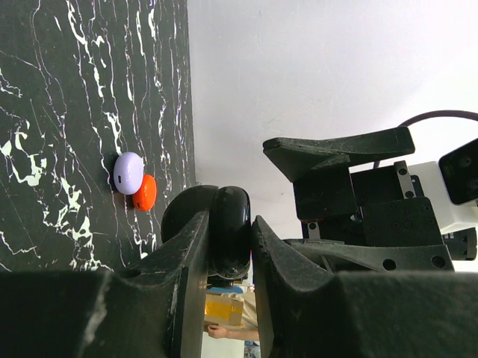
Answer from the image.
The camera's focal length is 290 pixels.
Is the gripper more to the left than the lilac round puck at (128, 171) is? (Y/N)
N.
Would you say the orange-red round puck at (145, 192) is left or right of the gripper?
Left.
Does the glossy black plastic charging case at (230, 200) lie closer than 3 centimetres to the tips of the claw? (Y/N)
Y.
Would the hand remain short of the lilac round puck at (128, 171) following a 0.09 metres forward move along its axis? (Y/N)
Y.
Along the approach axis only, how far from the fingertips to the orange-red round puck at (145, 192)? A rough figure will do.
15 centimetres.
